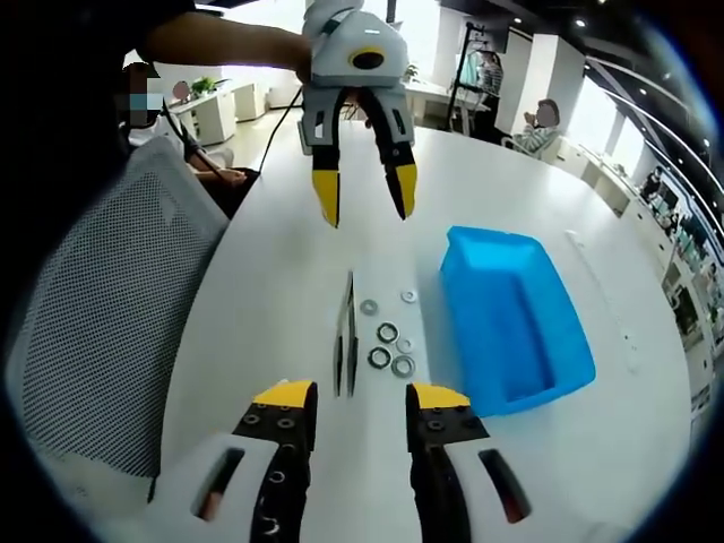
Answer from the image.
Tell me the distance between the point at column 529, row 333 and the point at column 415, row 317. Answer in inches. It's about 5.0 in.
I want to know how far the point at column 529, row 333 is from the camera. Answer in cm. About 19.9 cm.
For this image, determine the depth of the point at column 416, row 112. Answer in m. The point at column 416, row 112 sits about 2.349 m away.
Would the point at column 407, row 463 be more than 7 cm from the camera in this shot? Yes
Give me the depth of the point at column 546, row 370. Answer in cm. It's 17.0 cm away.
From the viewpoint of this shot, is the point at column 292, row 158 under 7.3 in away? No
